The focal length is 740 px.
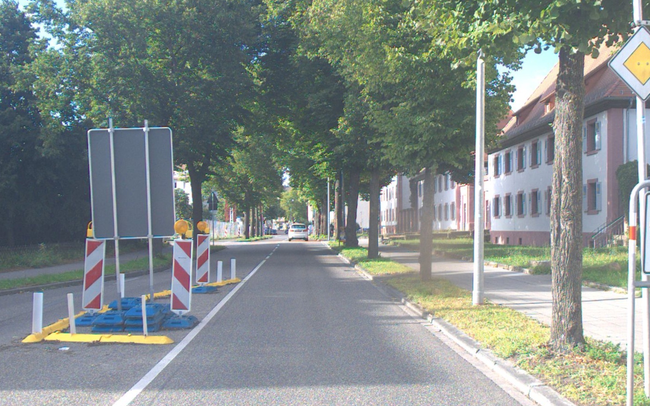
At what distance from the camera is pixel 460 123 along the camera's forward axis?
16.6 m

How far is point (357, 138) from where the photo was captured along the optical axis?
28.2m

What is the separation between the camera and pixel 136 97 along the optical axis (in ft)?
85.7

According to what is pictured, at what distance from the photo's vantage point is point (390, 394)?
6.65 meters

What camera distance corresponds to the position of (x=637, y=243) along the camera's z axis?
5.83 m

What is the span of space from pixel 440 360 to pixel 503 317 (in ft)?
9.49

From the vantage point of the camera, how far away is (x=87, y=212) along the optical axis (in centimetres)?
3940

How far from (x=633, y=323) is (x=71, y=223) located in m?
33.4

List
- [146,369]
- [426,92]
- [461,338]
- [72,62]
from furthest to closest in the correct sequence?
[72,62] → [426,92] → [461,338] → [146,369]

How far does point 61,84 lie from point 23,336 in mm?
17903

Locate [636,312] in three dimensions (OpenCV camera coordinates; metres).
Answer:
(4.84, 1.62, 11.34)

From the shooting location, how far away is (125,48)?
25.3m

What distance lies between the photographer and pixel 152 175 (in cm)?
1153

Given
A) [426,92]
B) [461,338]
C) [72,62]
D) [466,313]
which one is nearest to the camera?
[461,338]

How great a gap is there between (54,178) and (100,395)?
32.2 metres

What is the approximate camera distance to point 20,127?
36.3 metres

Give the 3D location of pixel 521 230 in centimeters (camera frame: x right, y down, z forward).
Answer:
(1346, 181, 5056)

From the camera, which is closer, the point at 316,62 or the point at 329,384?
the point at 329,384

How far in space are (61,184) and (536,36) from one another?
1441 inches

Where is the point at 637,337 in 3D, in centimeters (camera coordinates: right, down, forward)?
(387, 158, 903)

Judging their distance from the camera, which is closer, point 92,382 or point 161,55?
point 92,382

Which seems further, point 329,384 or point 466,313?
point 466,313

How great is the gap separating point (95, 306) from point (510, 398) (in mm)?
7258
